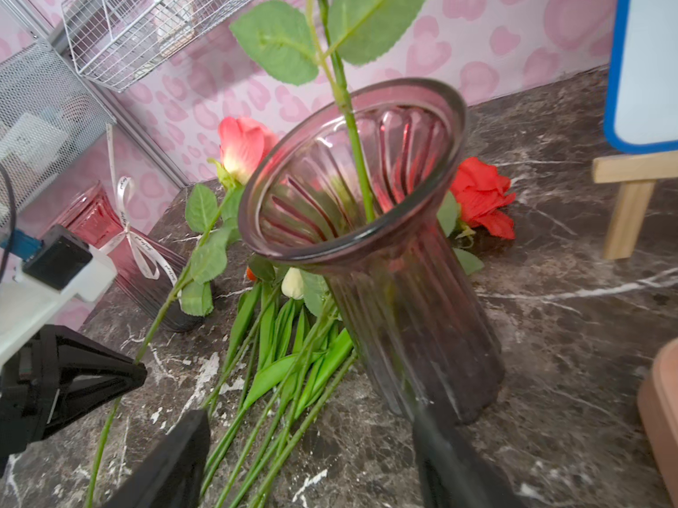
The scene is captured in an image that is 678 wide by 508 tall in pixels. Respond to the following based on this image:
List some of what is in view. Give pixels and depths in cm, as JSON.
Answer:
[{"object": "red rose", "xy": [481, 194], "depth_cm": 30.9}]

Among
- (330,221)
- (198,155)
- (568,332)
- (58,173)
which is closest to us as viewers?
(330,221)

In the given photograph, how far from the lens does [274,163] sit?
151 millimetres

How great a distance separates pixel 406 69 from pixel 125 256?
1.634 feet

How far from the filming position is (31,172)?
0.50 m

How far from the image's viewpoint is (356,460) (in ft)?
0.83

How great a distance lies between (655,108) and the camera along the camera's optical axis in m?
0.21

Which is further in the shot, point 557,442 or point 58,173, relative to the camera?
point 58,173

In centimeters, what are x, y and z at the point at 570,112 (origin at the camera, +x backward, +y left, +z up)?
(-38.7, -27.0, 15.6)

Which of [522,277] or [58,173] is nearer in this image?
[522,277]

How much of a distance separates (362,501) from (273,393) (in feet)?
0.43

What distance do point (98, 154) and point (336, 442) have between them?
0.83 metres

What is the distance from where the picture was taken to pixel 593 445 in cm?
20.9

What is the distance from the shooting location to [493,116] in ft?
1.44

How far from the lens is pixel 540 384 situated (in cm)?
23.8

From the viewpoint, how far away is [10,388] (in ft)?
0.51

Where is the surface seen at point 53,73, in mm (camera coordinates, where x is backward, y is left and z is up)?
(-555, 596, 351)
